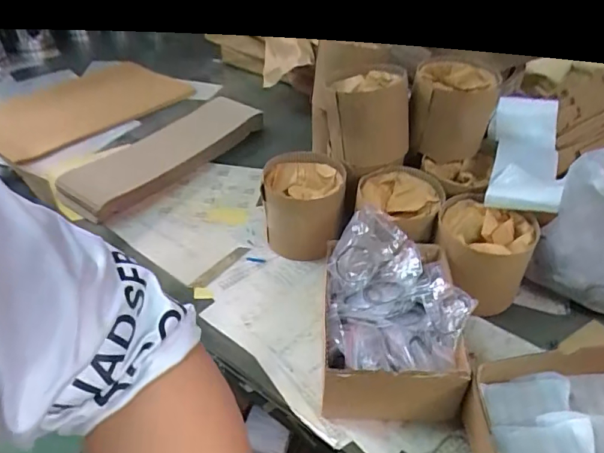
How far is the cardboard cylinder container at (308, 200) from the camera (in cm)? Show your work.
Opposite edges: (303, 151), (303, 261)
True size ≈ 16.7 cm
Size in the image = 261 - 151 = 110 px
Focal length ≈ 480 px
Distance from the camera = focal length × true size / size in the image = 480 × 16.7 / 110 = 72.9 cm
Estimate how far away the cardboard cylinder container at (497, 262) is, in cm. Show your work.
Opposite edges: (480, 194), (480, 316)
True size ≈ 16.0 cm
Size in the image = 316 - 194 = 122 px
Distance from the camera = focal length × true size / size in the image = 480 × 16.0 / 122 = 63.0 cm
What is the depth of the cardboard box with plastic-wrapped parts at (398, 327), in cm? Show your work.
Opposite edges: (370, 206), (370, 419)
True size ≈ 25.0 cm
Size in the image = 419 - 206 = 213 px
Distance from the camera = focal length × true size / size in the image = 480 × 25.0 / 213 = 56.3 cm
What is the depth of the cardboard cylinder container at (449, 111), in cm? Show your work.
Opposite edges: (448, 58), (448, 162)
True size ≈ 15.9 cm
Size in the image = 162 - 58 = 104 px
Distance from the camera = focal length × true size / size in the image = 480 × 15.9 / 104 = 73.4 cm
